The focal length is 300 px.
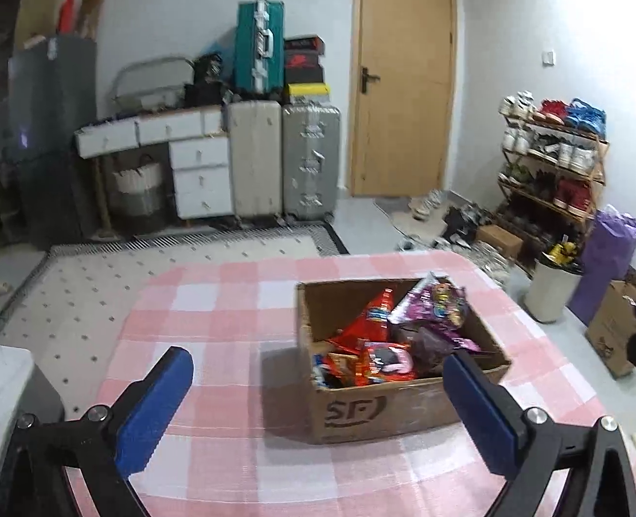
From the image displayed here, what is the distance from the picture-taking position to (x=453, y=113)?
7.732 ft

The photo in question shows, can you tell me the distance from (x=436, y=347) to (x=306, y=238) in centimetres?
158.5

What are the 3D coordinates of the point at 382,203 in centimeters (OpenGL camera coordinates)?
(54.1, 46.5, -248.2)

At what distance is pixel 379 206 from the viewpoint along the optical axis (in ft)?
7.951

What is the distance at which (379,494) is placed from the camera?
22.5 cm

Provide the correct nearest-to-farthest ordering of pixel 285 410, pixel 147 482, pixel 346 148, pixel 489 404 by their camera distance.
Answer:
pixel 489 404, pixel 147 482, pixel 285 410, pixel 346 148

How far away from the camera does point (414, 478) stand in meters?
0.238

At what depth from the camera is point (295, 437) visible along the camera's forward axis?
0.286 meters

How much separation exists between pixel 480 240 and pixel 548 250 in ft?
1.803

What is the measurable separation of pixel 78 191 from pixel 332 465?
6.418 ft

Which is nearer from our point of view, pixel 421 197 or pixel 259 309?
pixel 259 309

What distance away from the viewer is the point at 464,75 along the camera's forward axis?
215.8 centimetres

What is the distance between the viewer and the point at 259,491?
8.86 inches

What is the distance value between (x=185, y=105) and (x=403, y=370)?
1.877 metres

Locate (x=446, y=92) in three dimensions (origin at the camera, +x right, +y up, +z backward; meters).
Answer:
(1.162, 1.509, -2.256)

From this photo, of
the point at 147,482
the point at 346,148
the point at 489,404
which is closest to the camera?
the point at 489,404

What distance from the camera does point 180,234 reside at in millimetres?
1756

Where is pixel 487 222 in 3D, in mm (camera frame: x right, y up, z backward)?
(1192, 261, -1874)

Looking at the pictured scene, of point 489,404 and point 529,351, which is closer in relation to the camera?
point 489,404

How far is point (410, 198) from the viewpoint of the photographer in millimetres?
2677

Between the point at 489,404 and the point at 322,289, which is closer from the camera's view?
the point at 489,404

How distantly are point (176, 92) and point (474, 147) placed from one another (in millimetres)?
2397

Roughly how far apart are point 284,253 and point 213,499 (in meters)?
1.471
